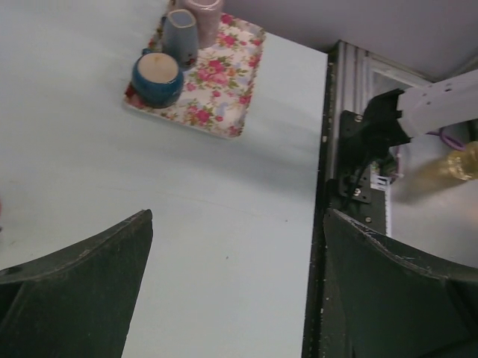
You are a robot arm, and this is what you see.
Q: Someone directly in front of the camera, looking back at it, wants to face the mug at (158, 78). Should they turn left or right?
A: Right.
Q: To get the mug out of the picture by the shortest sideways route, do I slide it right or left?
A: Left.
